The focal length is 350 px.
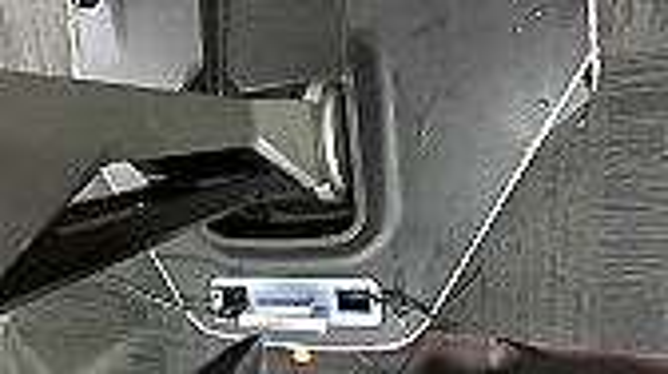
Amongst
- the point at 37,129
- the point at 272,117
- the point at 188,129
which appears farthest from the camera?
the point at 272,117

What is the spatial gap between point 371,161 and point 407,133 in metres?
0.049

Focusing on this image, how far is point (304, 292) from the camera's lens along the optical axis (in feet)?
1.384

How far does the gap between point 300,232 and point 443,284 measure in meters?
0.171

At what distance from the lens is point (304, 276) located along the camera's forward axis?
0.422 meters

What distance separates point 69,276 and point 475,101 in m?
0.357

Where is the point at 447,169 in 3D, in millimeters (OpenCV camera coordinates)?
(130, -22, 366)

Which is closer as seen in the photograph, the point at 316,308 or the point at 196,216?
the point at 196,216

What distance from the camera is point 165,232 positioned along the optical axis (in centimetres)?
16.8

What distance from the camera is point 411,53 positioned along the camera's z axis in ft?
1.210

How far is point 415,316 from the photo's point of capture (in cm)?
38.3

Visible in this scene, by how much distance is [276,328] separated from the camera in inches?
16.09

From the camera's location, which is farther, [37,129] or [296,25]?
[296,25]

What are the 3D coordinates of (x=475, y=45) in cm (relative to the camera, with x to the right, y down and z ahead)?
(15.2, -14.6, 35.0)

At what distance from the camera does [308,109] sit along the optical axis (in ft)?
0.985

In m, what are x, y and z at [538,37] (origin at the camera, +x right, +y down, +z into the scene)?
(0.206, -0.147, 0.332)

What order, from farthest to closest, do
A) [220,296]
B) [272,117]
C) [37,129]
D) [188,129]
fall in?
[220,296], [272,117], [188,129], [37,129]

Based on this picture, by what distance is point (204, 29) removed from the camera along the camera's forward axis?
44.8cm

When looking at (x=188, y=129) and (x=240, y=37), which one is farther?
(x=240, y=37)

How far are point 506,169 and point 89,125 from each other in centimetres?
34.9

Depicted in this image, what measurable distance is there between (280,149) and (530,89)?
255mm

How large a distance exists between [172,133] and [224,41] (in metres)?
0.350

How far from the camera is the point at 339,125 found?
0.341 metres
